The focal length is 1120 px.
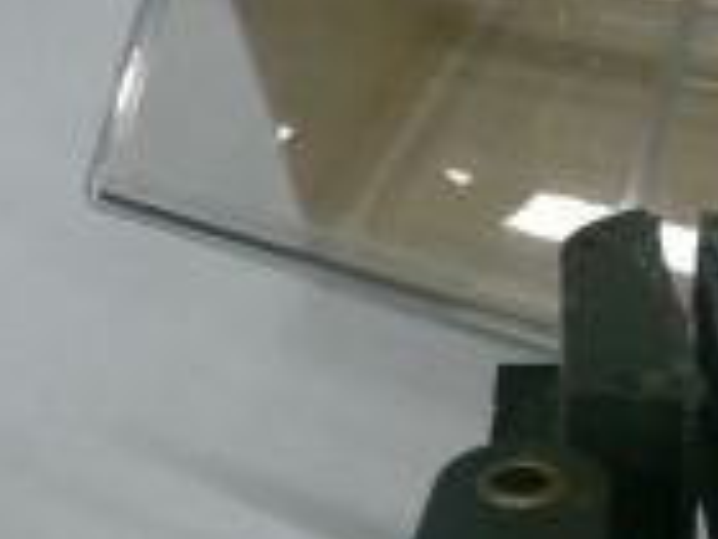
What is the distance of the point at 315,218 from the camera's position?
0.34 metres

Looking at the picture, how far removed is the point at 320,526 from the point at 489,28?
17.0 cm

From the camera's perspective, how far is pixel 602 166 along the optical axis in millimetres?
320

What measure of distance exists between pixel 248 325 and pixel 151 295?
0.04 meters

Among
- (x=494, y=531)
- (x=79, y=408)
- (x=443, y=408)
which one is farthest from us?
(x=79, y=408)

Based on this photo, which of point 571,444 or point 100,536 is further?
point 100,536

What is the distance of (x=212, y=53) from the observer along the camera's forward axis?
28.5 centimetres

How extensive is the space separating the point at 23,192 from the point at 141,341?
0.09 meters

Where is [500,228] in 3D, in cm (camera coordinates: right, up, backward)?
(4.1, 1.2, -32.1)

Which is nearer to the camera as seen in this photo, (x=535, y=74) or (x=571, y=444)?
(x=571, y=444)

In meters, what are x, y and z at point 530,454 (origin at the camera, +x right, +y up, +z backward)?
(0.012, -0.012, -0.074)

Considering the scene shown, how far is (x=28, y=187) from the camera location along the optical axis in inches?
16.18

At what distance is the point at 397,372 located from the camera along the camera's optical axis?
0.31 metres

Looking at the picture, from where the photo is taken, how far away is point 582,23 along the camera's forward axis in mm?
351

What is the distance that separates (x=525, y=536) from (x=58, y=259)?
1.097 ft

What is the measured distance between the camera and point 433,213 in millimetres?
333

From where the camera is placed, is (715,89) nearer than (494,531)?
No

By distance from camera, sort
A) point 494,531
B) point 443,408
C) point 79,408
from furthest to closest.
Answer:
point 79,408 > point 443,408 > point 494,531

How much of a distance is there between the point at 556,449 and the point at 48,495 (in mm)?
276

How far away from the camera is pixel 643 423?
0.08 meters

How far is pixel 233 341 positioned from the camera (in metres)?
0.34

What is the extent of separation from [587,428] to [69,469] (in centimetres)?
27.4

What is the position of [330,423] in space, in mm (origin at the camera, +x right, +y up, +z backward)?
(-6, -41, -308)
